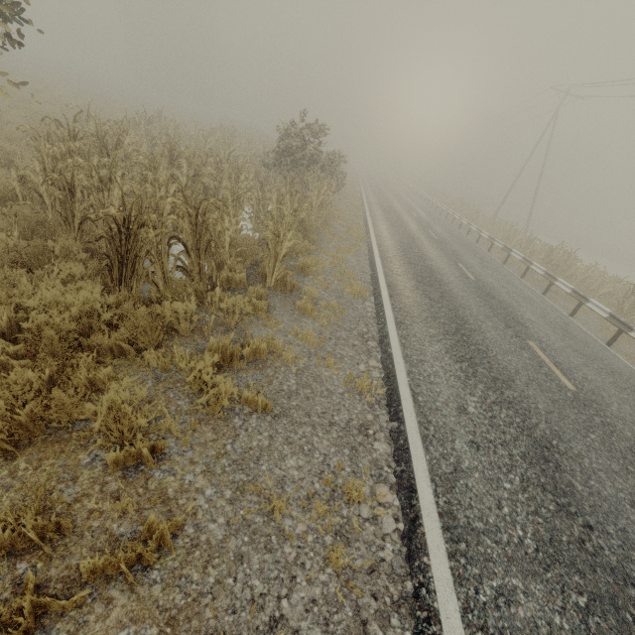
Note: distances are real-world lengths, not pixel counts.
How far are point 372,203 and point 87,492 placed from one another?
21.4 metres

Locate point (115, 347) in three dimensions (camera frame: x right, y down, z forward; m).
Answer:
(-2.59, 0.39, 4.08)

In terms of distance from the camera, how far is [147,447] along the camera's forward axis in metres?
2.94

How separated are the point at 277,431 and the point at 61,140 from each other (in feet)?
25.5

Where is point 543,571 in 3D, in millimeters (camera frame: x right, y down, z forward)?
(2093, 2359, 2943)

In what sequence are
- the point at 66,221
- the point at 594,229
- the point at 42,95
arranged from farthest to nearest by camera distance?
the point at 594,229, the point at 42,95, the point at 66,221

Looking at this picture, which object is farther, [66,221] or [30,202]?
[30,202]

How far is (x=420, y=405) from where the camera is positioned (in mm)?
4578

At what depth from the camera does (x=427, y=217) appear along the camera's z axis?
22.8 meters

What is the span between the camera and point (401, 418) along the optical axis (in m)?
4.29

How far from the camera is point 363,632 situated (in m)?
2.37

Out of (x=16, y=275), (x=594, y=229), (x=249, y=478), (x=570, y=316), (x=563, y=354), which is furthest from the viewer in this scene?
(x=594, y=229)

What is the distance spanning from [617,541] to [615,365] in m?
6.69

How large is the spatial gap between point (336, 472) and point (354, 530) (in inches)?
22.7

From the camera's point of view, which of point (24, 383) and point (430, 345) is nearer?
point (24, 383)

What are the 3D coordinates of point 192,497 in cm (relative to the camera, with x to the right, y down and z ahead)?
(-111, 160, 282)

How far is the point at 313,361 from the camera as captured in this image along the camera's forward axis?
197 inches

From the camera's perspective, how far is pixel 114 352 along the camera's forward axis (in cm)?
407

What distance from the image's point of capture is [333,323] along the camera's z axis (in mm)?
6227

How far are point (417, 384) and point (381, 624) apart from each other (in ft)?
10.1

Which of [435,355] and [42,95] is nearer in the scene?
[435,355]

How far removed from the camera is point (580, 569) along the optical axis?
3057 mm
